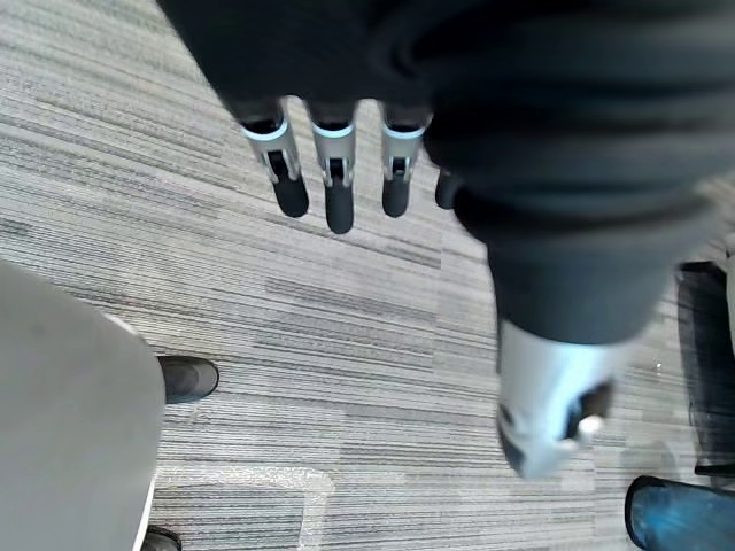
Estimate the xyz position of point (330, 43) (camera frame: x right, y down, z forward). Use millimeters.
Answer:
(-9, -43, 62)

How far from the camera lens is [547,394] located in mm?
63

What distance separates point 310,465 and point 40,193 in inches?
21.22

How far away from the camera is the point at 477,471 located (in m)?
0.665

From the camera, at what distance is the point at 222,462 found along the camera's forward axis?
1.647 ft

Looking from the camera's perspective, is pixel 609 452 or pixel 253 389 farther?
pixel 609 452

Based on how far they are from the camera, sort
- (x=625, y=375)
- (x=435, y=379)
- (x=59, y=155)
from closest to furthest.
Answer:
(x=59, y=155), (x=435, y=379), (x=625, y=375)

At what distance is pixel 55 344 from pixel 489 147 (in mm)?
218

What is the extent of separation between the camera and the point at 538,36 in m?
0.042

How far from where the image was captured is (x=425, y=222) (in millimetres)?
711

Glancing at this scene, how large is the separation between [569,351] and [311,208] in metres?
0.595

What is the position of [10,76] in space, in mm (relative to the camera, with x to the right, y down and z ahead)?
(-506, -289, 465)

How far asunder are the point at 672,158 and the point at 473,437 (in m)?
0.717

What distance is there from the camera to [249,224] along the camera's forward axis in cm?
56.5

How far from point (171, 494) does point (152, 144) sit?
19.78 inches

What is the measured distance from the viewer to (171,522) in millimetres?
468

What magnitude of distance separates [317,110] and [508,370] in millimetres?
96

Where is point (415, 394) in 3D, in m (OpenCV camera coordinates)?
(0.067, 0.198, 0.638)

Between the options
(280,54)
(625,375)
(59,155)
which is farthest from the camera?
(625,375)

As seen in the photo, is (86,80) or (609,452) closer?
(86,80)

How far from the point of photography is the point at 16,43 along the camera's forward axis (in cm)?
47.3

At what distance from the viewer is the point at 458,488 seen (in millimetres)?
645

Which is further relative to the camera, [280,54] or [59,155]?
[59,155]
